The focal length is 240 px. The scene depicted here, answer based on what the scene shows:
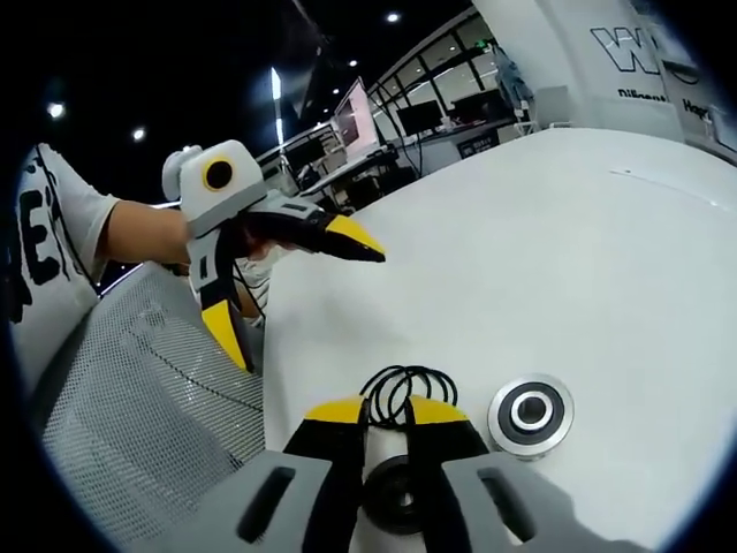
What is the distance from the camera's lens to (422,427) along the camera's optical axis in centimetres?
7.7

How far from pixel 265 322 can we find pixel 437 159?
1.84 metres

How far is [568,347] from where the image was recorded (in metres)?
0.11

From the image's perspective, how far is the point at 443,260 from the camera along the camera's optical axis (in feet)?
0.81

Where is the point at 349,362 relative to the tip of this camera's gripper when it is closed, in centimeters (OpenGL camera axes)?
(-2.7, 0.0, -6.3)

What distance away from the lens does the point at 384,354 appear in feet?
0.59

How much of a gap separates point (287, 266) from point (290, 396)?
14.16 inches

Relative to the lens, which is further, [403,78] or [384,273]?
[403,78]

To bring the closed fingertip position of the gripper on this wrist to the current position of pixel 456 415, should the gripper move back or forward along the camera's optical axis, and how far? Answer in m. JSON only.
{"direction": "back", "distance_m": 0.044}

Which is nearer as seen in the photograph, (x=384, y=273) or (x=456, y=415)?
(x=456, y=415)

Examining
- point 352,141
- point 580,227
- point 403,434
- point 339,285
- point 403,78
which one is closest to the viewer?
point 403,434

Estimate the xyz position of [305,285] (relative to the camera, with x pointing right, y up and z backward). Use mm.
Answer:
(-110, 0, -362)

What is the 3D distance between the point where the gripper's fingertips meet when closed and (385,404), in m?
0.02

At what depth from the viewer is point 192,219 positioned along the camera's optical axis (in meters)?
0.15

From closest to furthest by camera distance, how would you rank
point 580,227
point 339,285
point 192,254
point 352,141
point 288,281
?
point 192,254, point 580,227, point 339,285, point 288,281, point 352,141

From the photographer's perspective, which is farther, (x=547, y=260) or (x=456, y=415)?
(x=547, y=260)

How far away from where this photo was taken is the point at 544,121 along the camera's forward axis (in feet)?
4.21

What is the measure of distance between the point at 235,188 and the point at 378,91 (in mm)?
4143

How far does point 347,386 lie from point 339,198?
9.067ft

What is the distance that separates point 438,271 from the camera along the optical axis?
0.783 feet

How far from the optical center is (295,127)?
3.02 meters

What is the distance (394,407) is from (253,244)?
0.625 feet

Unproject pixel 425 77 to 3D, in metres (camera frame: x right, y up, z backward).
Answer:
(0.662, 2.893, -2.457)

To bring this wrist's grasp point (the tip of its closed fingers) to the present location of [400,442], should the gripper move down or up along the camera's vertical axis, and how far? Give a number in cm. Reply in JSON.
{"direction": "down", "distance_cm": 2.6}

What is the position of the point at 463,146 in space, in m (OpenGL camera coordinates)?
(0.614, 0.993, -1.483)

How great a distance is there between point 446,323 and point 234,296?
15.7 cm

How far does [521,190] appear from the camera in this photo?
307mm
